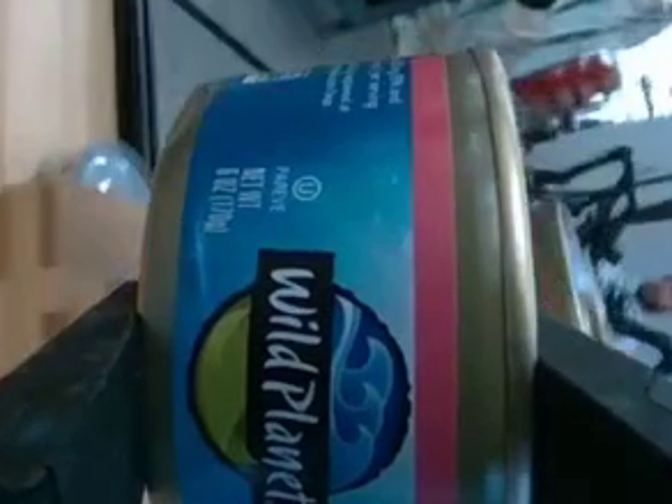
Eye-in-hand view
**Question:** How much farther from the viewer is pixel (636,141) than pixel (424,263)?
**Answer:** 163.6 inches

**Question:** Estimate the camera's range to pixel (37,130).
**Answer:** 15.7 inches

**Question:** Can you tell how far the blue-labelled can seen at (337,332) is from the camera?
**Answer:** 3.3 inches

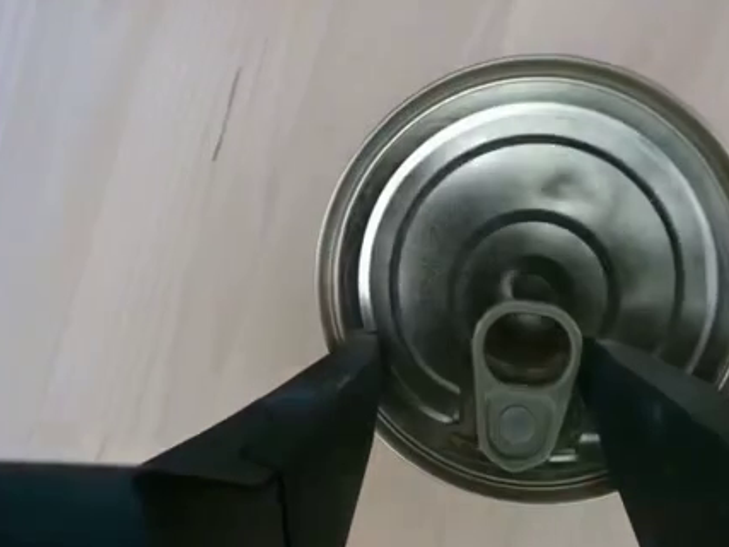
**Question:** How much farther from the viewer is pixel (65,190) than the flat round can seen at (543,264)?
**Answer:** 1.1 inches

**Question:** Estimate the camera's range to pixel (528,317).
**Answer:** 4.5 inches

**Question:** Can you tell how far pixel (492,539) is from the camera?
**Answer:** 5.3 inches

